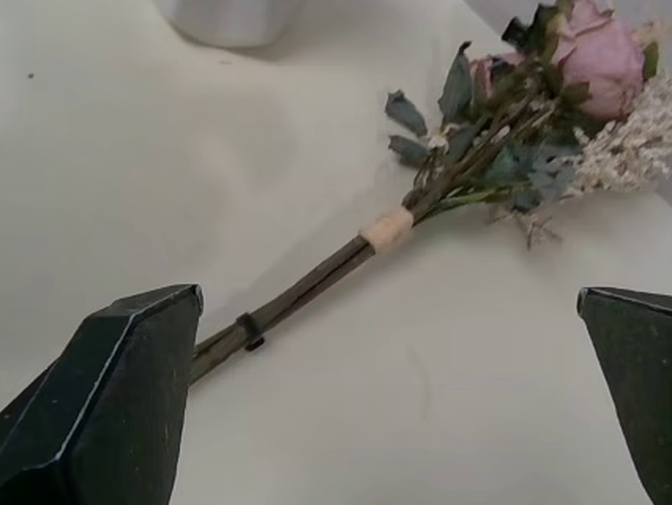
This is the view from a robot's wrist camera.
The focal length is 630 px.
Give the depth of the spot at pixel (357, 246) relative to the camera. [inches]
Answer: 10.6 in or so.
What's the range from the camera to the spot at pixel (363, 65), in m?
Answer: It's about 0.339 m away.
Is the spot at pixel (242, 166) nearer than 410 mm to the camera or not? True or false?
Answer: true
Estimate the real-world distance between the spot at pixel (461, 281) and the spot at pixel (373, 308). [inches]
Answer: About 2.0 in apart.
